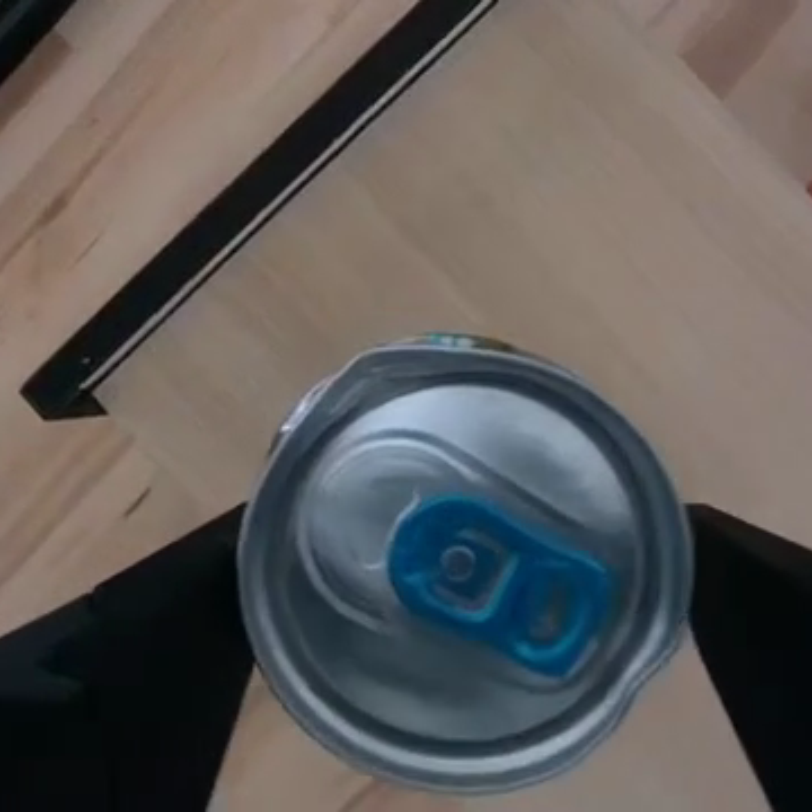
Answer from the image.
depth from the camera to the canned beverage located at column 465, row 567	9.1 centimeters
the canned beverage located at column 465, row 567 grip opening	5.6 centimeters
